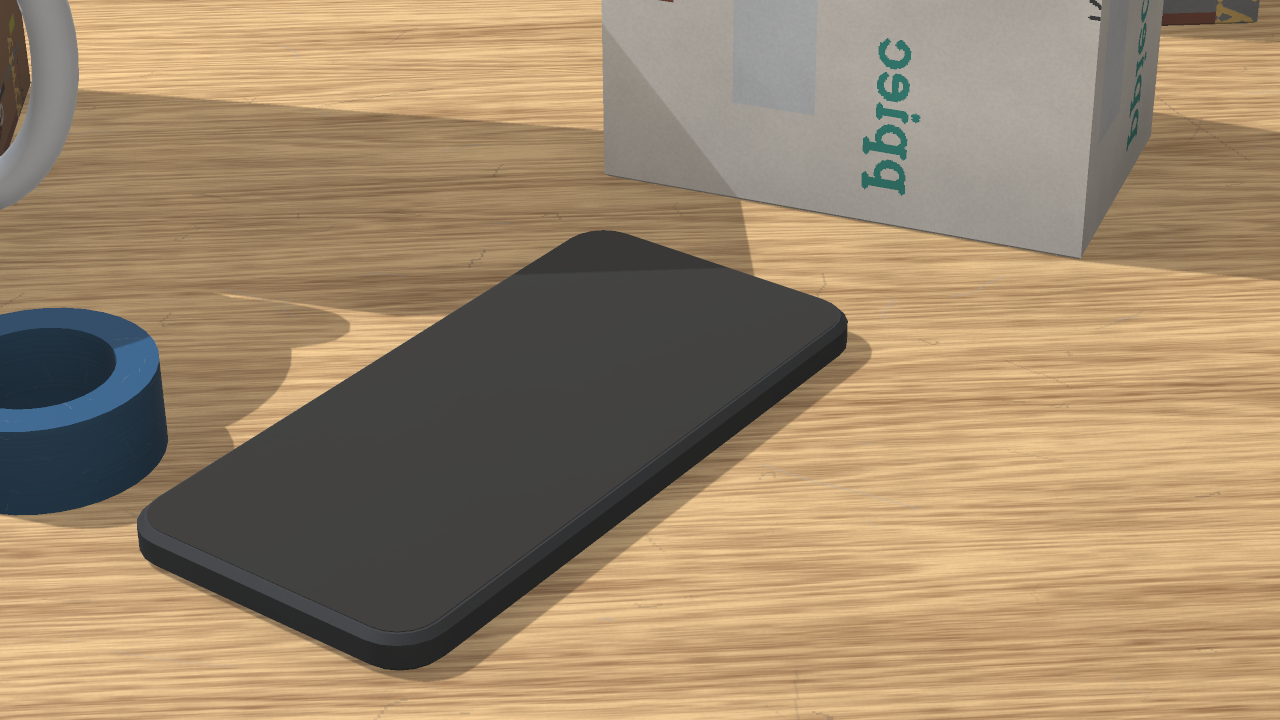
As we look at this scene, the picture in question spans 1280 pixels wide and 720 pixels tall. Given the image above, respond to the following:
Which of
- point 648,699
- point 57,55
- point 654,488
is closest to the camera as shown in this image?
point 648,699

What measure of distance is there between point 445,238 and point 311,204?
0.037m

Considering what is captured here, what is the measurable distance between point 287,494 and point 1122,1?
22.1cm

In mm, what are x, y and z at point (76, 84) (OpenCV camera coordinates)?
(-120, -59, 585)

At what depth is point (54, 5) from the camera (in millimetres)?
573

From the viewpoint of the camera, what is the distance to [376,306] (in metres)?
0.603

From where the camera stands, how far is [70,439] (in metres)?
0.526

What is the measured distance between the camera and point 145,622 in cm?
50.1

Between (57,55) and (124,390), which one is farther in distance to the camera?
(57,55)

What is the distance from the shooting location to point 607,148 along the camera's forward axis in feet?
2.143

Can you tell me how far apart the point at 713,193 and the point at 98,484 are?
179mm

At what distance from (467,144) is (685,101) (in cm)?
6.4

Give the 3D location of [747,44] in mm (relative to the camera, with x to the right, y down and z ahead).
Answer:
(25, -72, 625)

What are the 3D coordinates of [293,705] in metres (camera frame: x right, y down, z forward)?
(-0.061, 0.061, 0.480)

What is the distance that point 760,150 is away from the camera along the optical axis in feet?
2.090

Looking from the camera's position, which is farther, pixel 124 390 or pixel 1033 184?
pixel 1033 184

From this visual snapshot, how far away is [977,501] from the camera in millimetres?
534

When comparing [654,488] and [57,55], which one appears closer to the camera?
[654,488]

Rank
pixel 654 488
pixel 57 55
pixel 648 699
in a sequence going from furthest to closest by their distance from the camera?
pixel 57 55 → pixel 654 488 → pixel 648 699

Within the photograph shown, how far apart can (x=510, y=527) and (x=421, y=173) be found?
16.8cm

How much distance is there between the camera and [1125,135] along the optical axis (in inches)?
25.24

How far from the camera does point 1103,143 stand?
2.027 feet

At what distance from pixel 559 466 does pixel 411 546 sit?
3.8 centimetres
